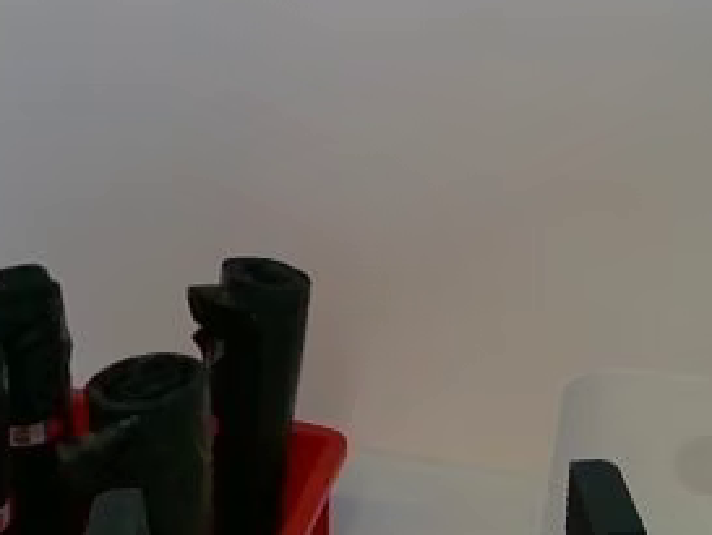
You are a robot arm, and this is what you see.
* **which farther the surface at column 614, row 507 or the surface at column 384, row 90:** The surface at column 384, row 90
* **estimated depth of the surface at column 468, row 471:** 62.0 centimeters
* **the surface at column 50, row 1 z distance from camera:** 58.4 centimeters
* **the surface at column 243, row 24 camera range:** 55.9 centimeters
* **true distance the surface at column 468, row 471 to the surface at column 243, row 24:** 29.1 centimeters
* **the surface at column 144, row 50 observed depth:** 58.2 centimeters
* **distance from the surface at column 144, row 50 to the surface at column 528, row 512:** 33.7 centimeters
